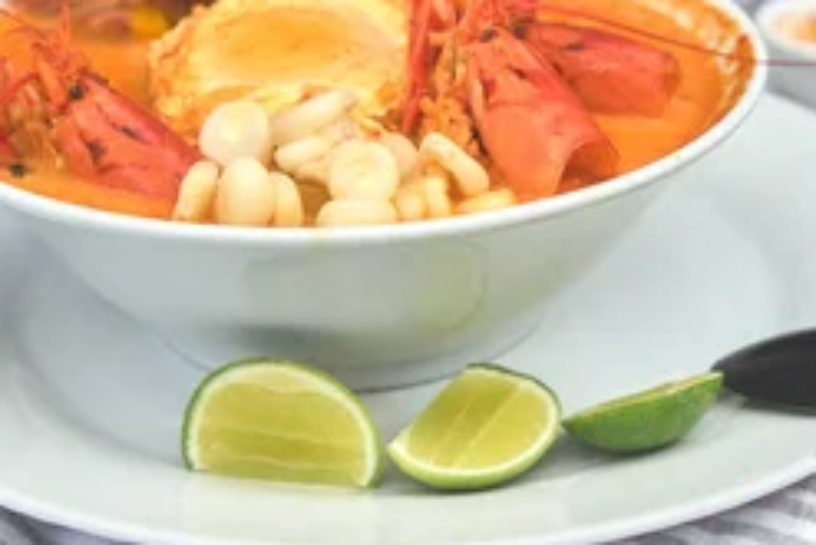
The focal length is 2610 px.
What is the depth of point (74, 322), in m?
0.639
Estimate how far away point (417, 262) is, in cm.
57.8
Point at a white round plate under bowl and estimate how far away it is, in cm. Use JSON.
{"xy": [629, 328], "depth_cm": 64.7}
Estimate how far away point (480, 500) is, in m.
0.562
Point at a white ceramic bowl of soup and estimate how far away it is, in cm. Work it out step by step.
Pixel: (374, 269)
Endpoints: (71, 282), (751, 110)
Size in pixels = √((751 − 71)² + (282 − 110)²) = 701 px
Real size ≈ 15.9 cm
Distance = focal length × real size / size in pixels = 2610 × 15.9 / 701 = 59.2 cm
